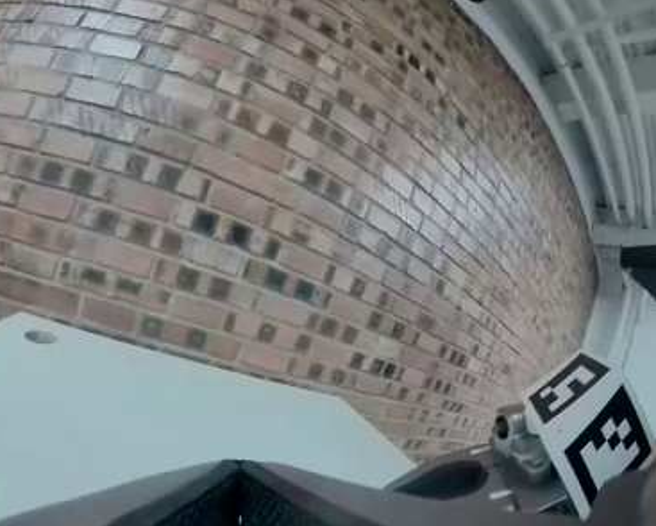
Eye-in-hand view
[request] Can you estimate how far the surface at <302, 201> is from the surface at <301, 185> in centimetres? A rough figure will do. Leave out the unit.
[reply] 4
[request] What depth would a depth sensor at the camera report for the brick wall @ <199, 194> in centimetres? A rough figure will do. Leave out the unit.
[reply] 49
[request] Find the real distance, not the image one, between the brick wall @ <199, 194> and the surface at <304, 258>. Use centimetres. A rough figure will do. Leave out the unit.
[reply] 27
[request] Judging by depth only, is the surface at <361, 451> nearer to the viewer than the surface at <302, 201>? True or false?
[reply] true
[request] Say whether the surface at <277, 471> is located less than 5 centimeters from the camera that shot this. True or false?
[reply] false
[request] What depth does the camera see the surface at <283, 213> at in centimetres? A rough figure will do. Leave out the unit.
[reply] 59
